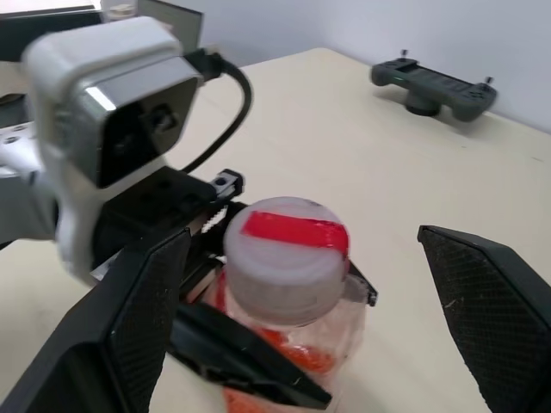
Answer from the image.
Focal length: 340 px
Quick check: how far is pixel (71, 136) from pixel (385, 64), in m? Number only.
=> 0.616
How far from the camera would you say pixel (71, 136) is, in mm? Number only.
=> 108
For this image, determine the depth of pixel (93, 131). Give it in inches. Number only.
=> 3.9
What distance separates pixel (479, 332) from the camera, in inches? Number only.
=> 3.0
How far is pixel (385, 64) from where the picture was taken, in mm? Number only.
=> 607
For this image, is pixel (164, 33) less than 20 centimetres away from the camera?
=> Yep.
